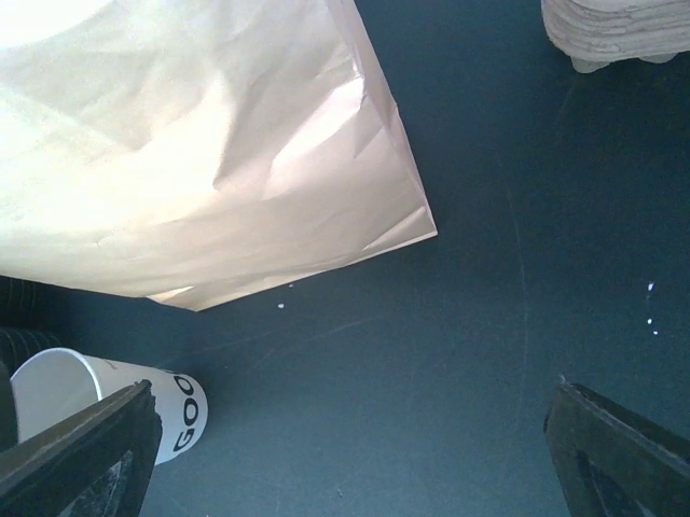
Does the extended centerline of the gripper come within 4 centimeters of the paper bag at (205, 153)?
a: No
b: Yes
a

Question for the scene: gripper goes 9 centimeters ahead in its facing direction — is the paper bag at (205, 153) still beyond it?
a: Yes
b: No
b

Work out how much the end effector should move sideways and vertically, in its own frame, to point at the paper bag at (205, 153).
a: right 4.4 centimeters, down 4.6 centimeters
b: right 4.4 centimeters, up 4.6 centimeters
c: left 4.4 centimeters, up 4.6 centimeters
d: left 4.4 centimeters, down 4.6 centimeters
c

